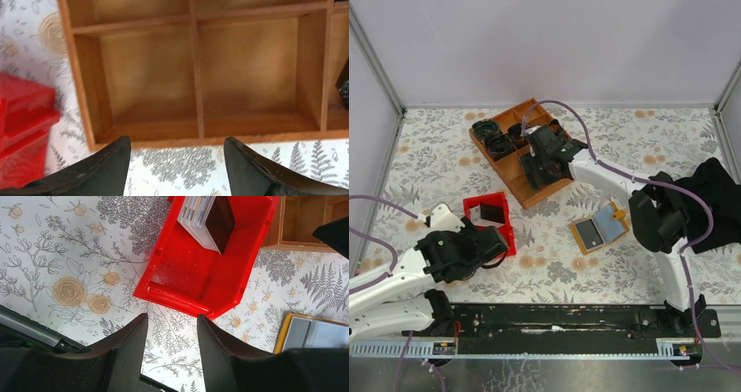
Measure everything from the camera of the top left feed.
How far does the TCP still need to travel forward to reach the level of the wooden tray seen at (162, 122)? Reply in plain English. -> The wooden tray seen at (162, 122) lies ahead of the gripper tips, along the gripper axis, by 4.6cm.
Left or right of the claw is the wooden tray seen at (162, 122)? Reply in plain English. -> To reach the wooden tray seen at (162, 122), the hand has to go left.
